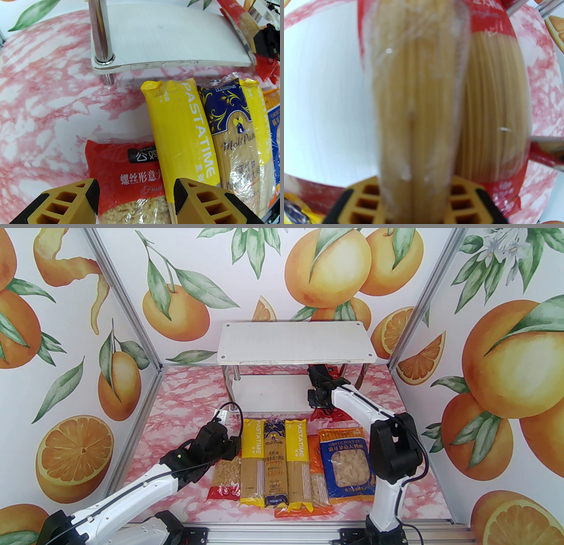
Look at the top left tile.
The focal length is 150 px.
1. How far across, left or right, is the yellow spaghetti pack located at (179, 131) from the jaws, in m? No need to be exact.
About 0.06 m to the right.
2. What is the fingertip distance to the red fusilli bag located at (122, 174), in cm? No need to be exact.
The gap is 8 cm.
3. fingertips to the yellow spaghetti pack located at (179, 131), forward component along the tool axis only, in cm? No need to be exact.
7 cm.
